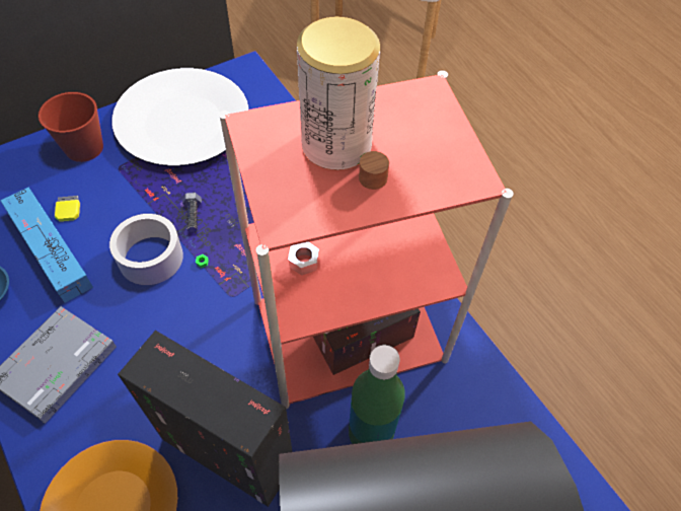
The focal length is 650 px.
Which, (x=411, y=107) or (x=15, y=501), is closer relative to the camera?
(x=411, y=107)

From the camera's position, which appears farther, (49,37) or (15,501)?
(15,501)

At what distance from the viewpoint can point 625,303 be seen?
1.94 m

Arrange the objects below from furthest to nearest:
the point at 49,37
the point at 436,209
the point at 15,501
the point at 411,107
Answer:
the point at 15,501
the point at 49,37
the point at 411,107
the point at 436,209

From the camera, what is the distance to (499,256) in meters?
2.02

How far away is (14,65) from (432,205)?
915 millimetres

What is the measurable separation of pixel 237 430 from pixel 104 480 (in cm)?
27.9

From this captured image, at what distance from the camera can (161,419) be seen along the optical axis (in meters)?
0.72

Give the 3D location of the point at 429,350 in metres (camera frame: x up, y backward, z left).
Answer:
(-0.133, -0.907, -0.124)

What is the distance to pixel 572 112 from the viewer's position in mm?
2377

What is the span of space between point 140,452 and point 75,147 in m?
0.50

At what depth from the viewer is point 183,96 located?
1.17 meters

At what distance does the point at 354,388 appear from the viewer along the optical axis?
0.73m

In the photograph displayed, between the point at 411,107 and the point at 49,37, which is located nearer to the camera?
the point at 411,107

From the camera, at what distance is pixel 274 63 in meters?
2.48

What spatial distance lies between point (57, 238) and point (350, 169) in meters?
0.55

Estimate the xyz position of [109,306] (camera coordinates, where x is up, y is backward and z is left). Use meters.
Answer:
(-0.073, -0.942, 0.327)

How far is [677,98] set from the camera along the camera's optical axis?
2429 millimetres

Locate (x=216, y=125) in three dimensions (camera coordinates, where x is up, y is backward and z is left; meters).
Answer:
(0.224, -1.130, 0.213)

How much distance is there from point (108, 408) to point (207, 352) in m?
0.14

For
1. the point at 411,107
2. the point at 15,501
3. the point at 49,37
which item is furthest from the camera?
the point at 15,501

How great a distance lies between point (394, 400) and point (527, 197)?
5.228 feet

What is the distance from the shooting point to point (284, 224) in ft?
1.86
